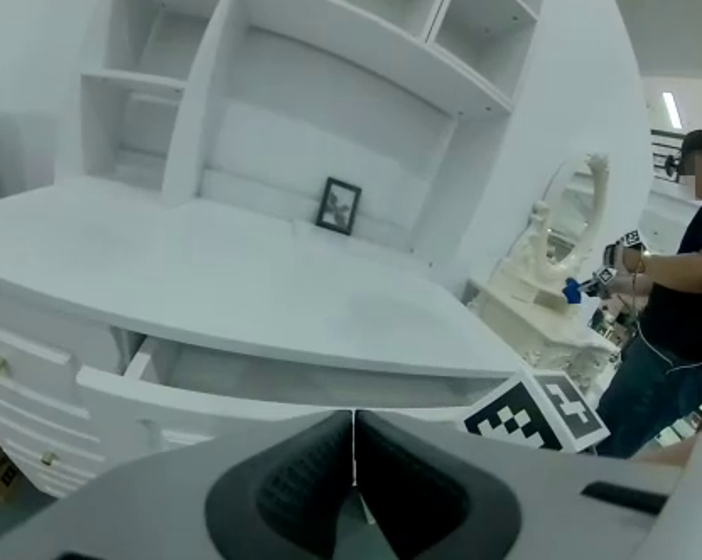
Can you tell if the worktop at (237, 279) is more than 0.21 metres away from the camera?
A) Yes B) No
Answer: A) Yes
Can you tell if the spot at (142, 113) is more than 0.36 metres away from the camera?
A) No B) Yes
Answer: B) Yes
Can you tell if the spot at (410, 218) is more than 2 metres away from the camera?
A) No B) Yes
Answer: A) No
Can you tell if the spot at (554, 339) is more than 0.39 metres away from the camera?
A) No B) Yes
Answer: B) Yes
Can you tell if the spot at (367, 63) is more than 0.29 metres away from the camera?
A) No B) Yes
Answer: B) Yes
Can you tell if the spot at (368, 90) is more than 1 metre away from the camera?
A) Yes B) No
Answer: B) No
